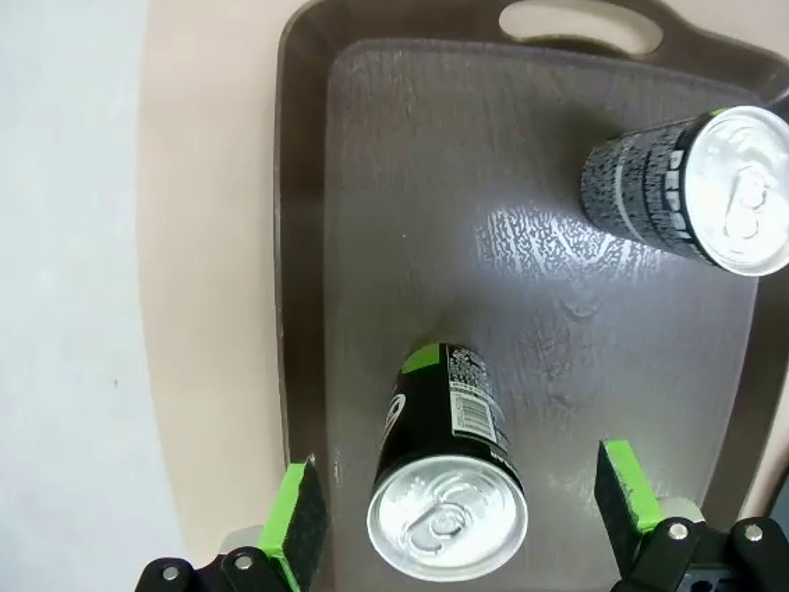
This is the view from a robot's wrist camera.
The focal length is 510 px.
What does the can at pixel column 448, row 507 measure across? (in centimetres) Roughly is fine. Tell me briefly.
roughly 4 cm
Okay, the can at pixel column 448, row 507 versus the brown tray: which one's closer to the camera? Tell me briefly.
The nearer one is the can.
